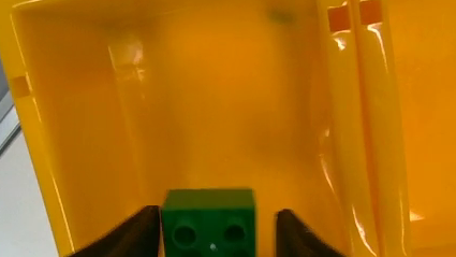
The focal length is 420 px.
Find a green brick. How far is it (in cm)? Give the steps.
Pixel: (207, 224)
Edges: (164, 240), (255, 237)
Size in pixels = √((255 − 164)² + (240 − 237)²) = 91 px
Physical size ≈ 2.9 cm
Depth = focal length × physical size ÷ size in pixels = 420 × 2.9 ÷ 91 = 13.4 cm
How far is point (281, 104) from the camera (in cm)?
21.5
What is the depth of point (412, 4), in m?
0.196
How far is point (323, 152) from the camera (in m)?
0.215
